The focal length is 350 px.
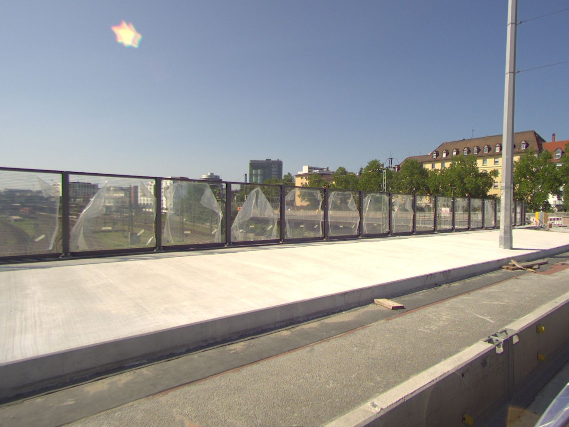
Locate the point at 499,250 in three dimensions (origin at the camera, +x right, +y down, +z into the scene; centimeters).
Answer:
(685, 114, 1105)

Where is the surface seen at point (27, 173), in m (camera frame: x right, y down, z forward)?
(-5.27, -0.80, 7.40)

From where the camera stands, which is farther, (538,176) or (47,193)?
(538,176)

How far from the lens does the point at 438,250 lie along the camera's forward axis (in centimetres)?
1060

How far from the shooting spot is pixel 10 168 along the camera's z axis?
723cm

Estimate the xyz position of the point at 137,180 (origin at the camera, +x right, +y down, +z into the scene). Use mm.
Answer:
(-3595, -772, 8780)

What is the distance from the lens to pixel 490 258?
9.47 meters

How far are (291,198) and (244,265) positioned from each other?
15.3 feet

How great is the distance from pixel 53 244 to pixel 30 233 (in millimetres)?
466

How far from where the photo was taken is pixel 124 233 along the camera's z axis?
28.2 feet

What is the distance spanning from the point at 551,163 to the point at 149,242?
91.1 m

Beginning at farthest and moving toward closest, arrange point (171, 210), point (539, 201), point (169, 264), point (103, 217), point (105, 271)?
point (539, 201), point (171, 210), point (103, 217), point (169, 264), point (105, 271)

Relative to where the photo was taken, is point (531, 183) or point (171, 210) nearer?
point (171, 210)

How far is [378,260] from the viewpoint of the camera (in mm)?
8497

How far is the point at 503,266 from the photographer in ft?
31.5

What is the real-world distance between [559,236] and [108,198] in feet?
63.2

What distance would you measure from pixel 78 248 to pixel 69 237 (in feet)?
0.98

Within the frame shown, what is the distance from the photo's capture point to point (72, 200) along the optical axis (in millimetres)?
7916

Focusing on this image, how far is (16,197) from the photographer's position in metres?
7.31

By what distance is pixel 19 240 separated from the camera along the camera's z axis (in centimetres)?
737

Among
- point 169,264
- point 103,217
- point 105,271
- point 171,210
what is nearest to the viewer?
point 105,271

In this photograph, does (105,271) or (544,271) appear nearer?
(105,271)

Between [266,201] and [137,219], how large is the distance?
3845 mm
